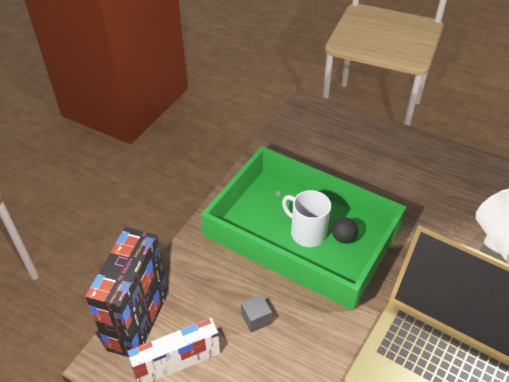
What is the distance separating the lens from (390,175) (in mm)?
1469

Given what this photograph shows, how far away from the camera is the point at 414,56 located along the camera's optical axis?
2394mm

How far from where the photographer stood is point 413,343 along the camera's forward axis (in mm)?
1141

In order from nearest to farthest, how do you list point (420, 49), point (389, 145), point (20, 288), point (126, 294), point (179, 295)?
point (126, 294), point (179, 295), point (389, 145), point (20, 288), point (420, 49)

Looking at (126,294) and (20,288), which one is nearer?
(126,294)

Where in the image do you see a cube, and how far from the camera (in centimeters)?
(256,313), 114.8 centimeters

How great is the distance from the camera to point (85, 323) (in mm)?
2075

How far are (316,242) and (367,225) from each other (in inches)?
5.48

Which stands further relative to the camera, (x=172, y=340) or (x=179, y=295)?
(x=179, y=295)

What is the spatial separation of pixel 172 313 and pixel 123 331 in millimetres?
161

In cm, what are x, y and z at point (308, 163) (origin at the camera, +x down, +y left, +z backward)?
(-7.1, -13.9, -149.9)

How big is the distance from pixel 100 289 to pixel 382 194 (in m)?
0.73

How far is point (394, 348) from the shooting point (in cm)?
113.2

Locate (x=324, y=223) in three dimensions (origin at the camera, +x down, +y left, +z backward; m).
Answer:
(0.070, -0.152, -1.265)

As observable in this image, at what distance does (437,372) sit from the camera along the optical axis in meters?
1.10

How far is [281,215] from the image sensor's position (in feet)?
4.52

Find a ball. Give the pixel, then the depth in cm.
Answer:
[344,230], 127.9 cm

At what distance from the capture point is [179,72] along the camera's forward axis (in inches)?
112.40

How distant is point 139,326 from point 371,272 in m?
0.49
